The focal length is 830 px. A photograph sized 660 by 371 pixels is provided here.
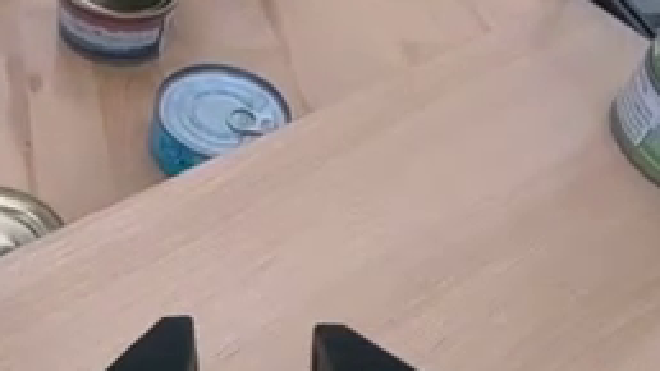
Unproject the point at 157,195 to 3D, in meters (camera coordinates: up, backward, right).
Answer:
(-0.004, -0.293, -0.063)

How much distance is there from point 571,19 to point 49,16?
13.66 inches

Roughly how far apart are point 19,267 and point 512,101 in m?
0.231

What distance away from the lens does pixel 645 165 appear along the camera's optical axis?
0.371 m

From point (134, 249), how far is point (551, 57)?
238 millimetres

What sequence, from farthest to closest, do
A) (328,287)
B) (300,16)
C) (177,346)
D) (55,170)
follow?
(300,16)
(55,170)
(328,287)
(177,346)

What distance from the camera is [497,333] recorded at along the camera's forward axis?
29.3 cm

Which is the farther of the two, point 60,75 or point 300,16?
point 300,16

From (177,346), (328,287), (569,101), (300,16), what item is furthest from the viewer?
(300,16)

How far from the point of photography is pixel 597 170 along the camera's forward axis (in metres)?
0.369

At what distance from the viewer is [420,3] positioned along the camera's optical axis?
27.89 inches

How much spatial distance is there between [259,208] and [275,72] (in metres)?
0.305

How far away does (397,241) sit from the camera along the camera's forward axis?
31.0 centimetres

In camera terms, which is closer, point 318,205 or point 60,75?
point 318,205

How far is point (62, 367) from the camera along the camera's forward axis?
0.777 ft

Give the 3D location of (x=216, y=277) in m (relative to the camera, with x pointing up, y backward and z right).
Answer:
(-0.031, -0.276, -0.039)

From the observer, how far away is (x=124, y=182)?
1.593 feet

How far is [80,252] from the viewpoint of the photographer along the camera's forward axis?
10.52 inches

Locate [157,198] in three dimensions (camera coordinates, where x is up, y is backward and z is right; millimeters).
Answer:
(-5, -292, -63)

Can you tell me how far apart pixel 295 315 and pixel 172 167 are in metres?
0.238

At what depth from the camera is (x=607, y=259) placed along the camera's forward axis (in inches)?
13.10

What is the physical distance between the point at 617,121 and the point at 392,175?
4.53 inches

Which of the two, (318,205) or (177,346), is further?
(318,205)
